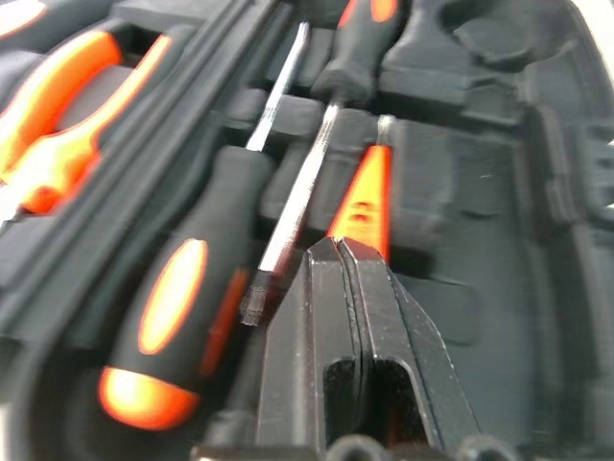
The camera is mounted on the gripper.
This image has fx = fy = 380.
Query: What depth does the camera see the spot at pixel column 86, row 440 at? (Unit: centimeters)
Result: 8.2cm
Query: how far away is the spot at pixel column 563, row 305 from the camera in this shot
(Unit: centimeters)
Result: 10.3cm
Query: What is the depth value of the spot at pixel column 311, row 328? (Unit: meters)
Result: 0.062m
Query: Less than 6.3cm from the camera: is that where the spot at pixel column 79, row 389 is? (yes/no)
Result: no
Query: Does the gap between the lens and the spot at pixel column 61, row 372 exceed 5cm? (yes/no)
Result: yes
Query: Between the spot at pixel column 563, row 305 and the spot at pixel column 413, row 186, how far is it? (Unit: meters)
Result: 0.053m
